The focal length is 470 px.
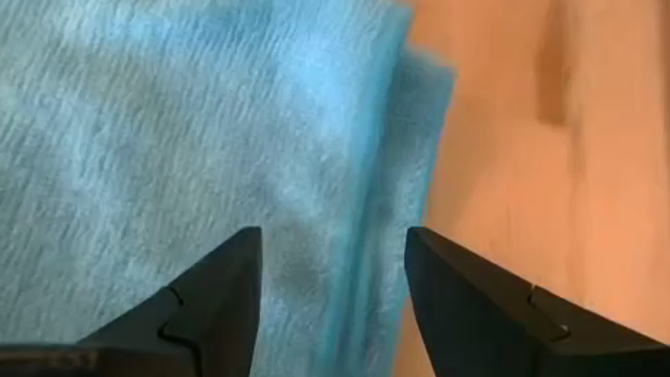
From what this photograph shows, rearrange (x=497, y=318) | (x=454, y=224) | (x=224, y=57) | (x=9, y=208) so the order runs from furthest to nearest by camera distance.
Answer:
(x=454, y=224) > (x=224, y=57) > (x=9, y=208) > (x=497, y=318)

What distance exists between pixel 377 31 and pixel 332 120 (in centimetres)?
2.8

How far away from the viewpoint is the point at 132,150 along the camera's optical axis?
11.7cm

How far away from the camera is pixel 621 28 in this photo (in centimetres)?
19.0

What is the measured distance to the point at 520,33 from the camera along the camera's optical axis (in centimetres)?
17.4

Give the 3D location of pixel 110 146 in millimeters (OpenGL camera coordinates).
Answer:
(-58, 11, -115)

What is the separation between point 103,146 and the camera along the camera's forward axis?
115mm

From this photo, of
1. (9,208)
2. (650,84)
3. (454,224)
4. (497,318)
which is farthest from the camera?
(650,84)

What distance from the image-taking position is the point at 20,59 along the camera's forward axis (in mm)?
113

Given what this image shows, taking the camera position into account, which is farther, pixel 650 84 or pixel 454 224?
pixel 650 84

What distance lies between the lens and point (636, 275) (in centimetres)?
16.9

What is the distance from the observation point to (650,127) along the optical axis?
18.4 cm

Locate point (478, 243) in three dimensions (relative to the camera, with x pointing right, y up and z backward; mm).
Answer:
(45, -17, -152)

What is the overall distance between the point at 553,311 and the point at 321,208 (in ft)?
0.220

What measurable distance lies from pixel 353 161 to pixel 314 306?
4.0 cm

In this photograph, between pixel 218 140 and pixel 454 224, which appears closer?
pixel 218 140

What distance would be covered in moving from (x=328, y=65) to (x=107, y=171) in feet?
0.214

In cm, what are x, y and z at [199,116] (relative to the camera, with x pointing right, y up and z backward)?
(-3.7, 2.0, -12.4)

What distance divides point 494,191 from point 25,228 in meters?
0.137

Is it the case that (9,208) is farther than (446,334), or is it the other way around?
(9,208)

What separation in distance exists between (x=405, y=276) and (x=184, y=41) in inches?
3.53

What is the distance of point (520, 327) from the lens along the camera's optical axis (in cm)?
6.6

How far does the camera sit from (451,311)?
85mm
